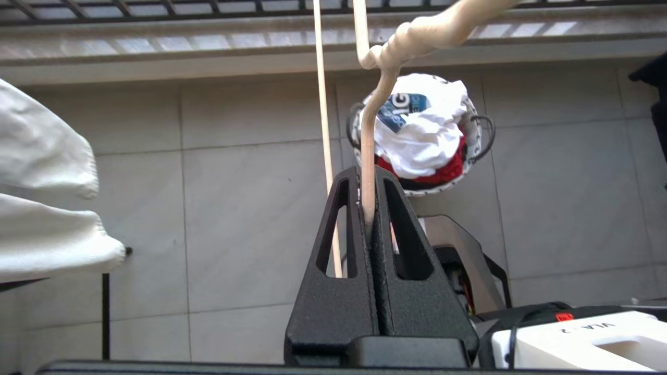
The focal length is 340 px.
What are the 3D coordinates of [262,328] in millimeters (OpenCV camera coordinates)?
(-267, 500, 1257)

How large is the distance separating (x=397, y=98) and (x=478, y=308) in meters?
0.542

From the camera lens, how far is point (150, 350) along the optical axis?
3.974 feet

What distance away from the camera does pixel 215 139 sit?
4.210 ft

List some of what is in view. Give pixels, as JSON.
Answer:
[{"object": "thin cream hanger", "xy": [406, 39]}]

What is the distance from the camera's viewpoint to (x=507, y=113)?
143.4 cm

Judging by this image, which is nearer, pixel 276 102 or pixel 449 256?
pixel 449 256

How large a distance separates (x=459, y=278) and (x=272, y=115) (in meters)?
0.887

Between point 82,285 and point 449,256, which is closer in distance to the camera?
point 449,256

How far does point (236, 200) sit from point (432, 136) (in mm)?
814

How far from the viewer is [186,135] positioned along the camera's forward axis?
127.2 centimetres

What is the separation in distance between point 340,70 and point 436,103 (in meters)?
0.636

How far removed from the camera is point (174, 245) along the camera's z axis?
123.2 cm

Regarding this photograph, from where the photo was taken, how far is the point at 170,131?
1.266 meters

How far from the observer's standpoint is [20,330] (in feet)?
3.763

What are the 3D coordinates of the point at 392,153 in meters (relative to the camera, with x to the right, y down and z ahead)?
(0.131, -0.089, 0.758)

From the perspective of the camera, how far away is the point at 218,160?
1.279 metres
